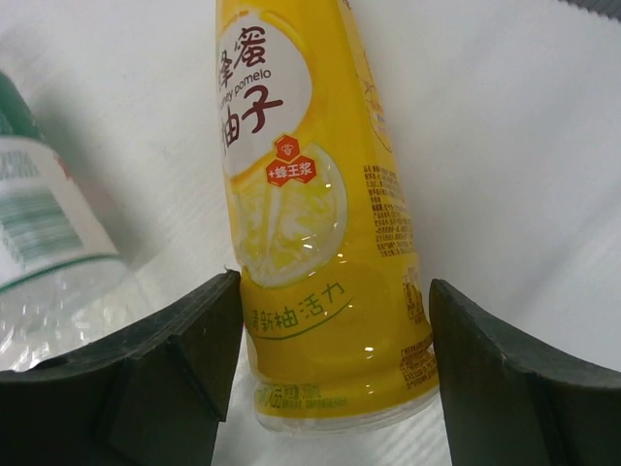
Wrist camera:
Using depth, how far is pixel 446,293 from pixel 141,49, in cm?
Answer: Somewhere around 18.0 cm.
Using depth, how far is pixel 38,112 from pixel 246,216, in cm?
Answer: Somewhere around 13.7 cm.
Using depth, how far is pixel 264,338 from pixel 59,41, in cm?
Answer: Somewhere around 17.9 cm.
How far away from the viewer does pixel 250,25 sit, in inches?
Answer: Close to 5.7 in.
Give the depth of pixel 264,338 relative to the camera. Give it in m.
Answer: It's 0.129 m away.
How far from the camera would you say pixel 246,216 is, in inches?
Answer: 5.3 in from the camera.
